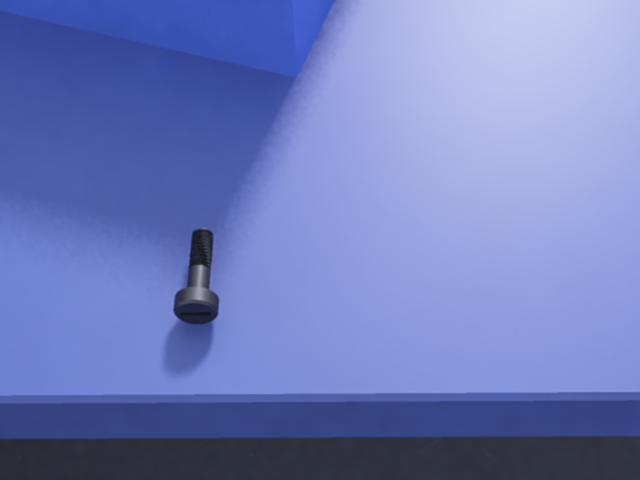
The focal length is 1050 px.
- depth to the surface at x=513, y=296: 36.4 centimetres.
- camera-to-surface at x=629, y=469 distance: 120.6 centimetres.
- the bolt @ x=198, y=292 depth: 35.0 centimetres.
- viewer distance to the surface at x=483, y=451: 122.4 centimetres.
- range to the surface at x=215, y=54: 43.6 centimetres.
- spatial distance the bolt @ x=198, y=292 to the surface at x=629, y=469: 97.4 centimetres.
